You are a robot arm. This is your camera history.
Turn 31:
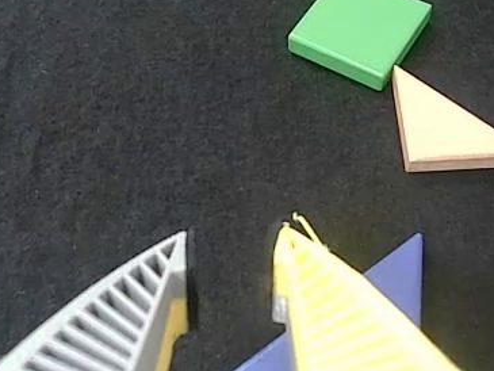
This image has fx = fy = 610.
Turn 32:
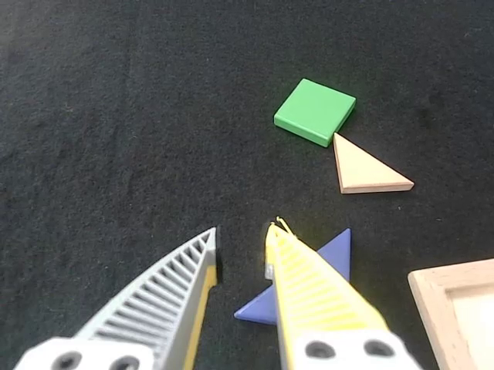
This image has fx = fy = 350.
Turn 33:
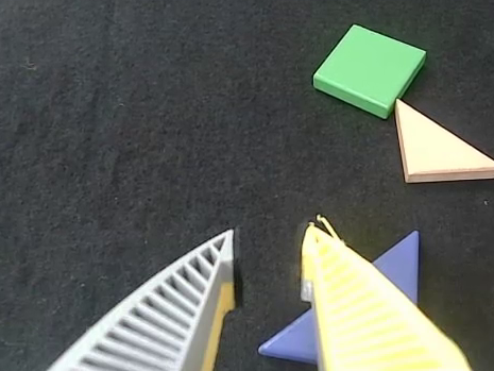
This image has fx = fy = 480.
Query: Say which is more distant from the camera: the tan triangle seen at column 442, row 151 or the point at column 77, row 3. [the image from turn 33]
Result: The point at column 77, row 3.
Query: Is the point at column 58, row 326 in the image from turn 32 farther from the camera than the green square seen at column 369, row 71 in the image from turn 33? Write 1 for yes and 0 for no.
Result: 0
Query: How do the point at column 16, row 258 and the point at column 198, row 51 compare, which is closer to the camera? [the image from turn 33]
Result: The point at column 16, row 258.
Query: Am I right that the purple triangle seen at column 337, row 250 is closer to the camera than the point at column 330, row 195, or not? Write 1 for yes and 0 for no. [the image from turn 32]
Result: 1
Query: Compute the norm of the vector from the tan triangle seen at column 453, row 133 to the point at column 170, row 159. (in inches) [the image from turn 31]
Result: 3.3 inches.
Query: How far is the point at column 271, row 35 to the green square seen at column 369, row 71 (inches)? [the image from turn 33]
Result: 2.1 inches.
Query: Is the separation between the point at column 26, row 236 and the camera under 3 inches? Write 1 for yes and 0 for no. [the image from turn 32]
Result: 0
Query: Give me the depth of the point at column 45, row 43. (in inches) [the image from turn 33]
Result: 9.5 inches.
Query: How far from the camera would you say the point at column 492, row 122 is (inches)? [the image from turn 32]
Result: 7.6 inches.
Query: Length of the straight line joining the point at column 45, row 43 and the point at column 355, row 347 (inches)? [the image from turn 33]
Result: 8.6 inches.
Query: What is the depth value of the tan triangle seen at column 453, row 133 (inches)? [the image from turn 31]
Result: 7.2 inches.
